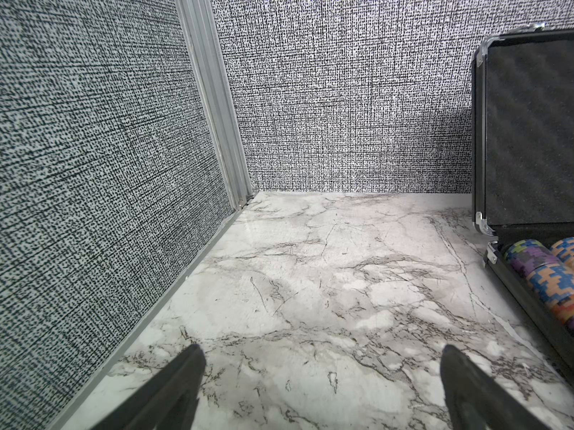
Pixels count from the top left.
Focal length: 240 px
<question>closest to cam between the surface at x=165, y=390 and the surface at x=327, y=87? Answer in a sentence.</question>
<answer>For the surface at x=165, y=390 versus the surface at x=327, y=87, closer to the camera is the surface at x=165, y=390.</answer>
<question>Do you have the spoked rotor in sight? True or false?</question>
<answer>false</answer>
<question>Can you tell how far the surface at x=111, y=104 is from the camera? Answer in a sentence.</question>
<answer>The distance between the lens and the surface at x=111, y=104 is 0.312 meters.</answer>
